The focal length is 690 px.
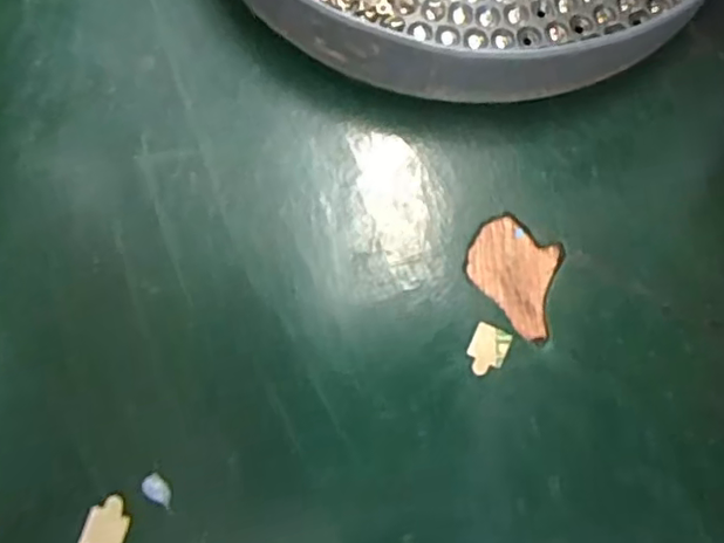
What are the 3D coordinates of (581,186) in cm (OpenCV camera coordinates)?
(4.0, -1.6, 12.6)

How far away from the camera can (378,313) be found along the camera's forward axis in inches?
4.75

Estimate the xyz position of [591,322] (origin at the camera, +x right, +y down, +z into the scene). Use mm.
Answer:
(40, 9, 122)

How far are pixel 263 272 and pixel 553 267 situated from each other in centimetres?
5.2

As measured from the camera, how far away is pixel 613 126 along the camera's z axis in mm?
129

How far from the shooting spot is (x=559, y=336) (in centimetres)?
12.1

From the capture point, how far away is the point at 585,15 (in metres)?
0.127

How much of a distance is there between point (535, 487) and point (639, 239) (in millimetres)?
47

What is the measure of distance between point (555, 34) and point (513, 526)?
0.087m

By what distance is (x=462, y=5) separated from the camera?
0.126 m

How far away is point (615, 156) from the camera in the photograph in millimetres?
128

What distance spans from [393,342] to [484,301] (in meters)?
0.018

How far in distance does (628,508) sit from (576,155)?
62mm

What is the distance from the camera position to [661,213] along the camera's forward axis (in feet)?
0.410

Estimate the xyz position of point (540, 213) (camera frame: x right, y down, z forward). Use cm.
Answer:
(3.3, -1.1, 12.6)

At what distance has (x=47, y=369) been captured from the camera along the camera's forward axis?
0.372 feet

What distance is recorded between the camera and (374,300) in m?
0.121

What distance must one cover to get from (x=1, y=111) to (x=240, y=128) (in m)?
0.042
